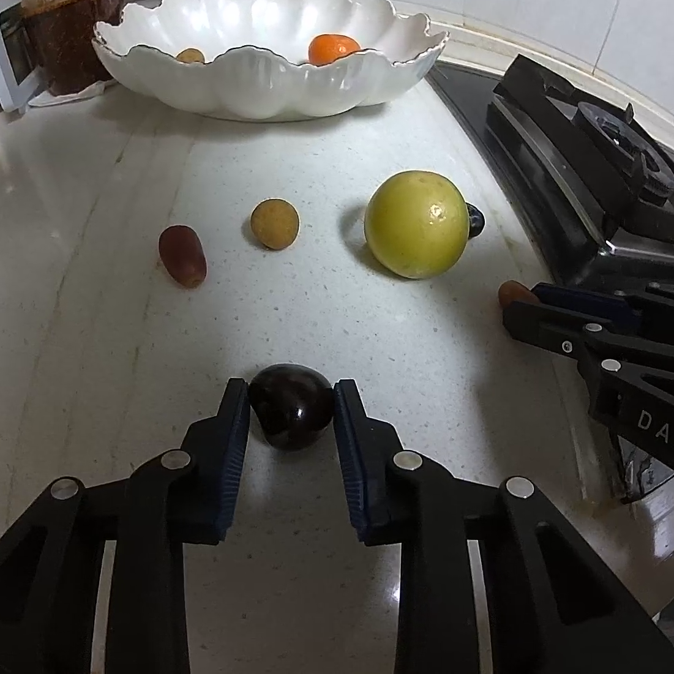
The small yellow fruit at (272, 219) is approximately 23 millimetres in width.
In the real scene, the green fruit at (415, 228) and the small yellow fruit at (272, 219) are separated by 62 millimetres, point to point.
The nearer to the camera, of the small yellow fruit at (272, 219) and the white scalloped plate, is the small yellow fruit.
Seen from the camera, the green fruit at (415, 228) lies at a depth of 143 millimetres.
